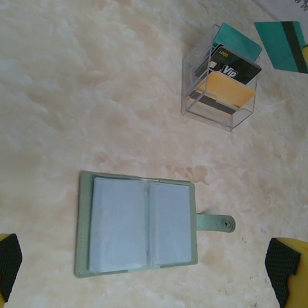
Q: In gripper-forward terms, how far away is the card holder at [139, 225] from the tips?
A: I'd say 6.1 in.
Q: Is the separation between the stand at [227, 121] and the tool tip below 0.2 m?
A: No
